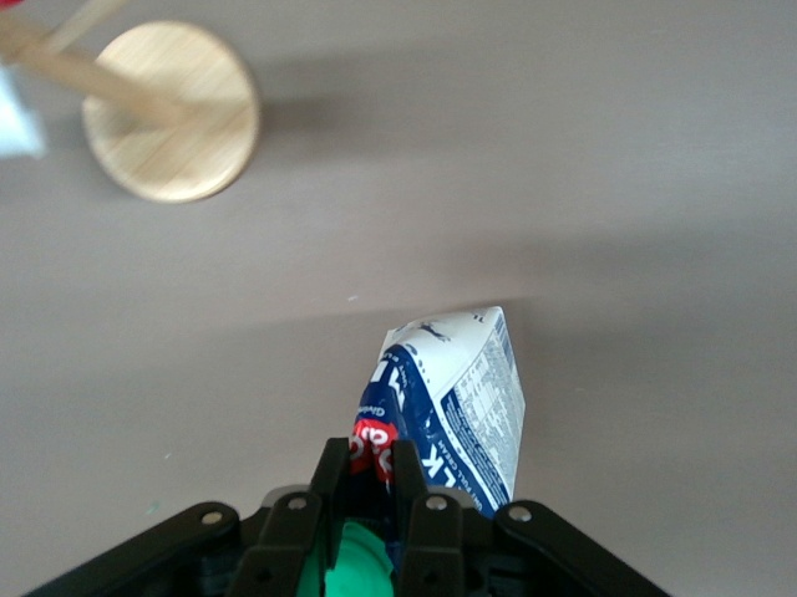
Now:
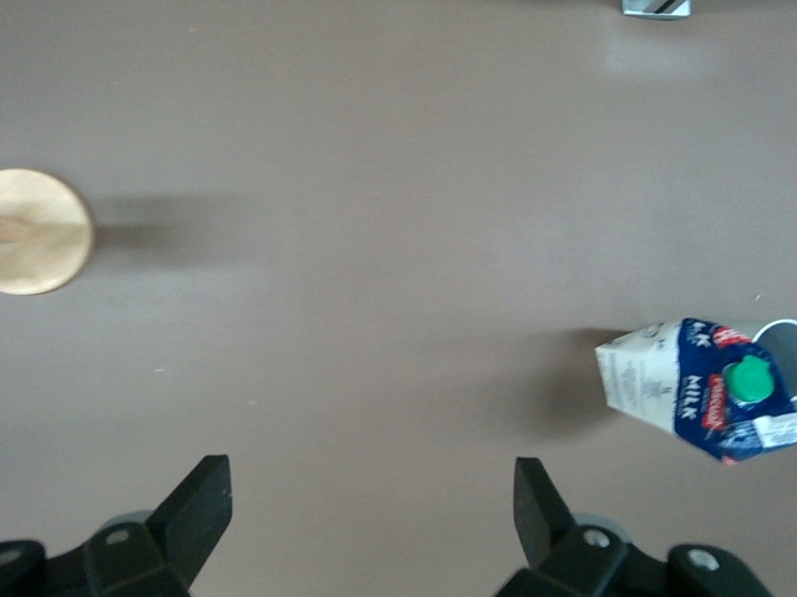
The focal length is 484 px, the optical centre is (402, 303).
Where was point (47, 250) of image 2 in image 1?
[205, 138]
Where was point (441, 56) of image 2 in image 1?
out of view
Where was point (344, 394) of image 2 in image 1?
[593, 329]
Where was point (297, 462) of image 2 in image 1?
[527, 416]
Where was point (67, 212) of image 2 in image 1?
[226, 81]
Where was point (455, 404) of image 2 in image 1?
[745, 344]
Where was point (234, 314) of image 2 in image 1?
[448, 220]
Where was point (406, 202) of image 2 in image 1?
[699, 46]
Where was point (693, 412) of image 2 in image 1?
out of view
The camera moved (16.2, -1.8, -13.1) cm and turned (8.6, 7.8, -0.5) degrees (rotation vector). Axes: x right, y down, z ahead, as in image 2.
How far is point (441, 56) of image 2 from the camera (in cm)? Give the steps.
Same point in image 1: out of view, so can't triangulate
Depth ~ 53.1 cm
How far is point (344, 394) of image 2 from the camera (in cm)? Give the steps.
Same point in image 1: (593, 329)
Lens distortion: small
With the camera's turn undone = (593, 329) rotated by (-8.6, -7.8, 0.5) degrees = (523, 402)
Shift in x = 523 - 344 = 179 px
Pixels from centre = 523 - 402 = 121 px
Depth = (focal length * move right - pixels from centre * move ahead) / shift = (484 * 16.2 - 121 * (-13.1)) / 179 = (7840.8 - (-1585.1)) / 179 = 9425.9 / 179 = 52.7 cm
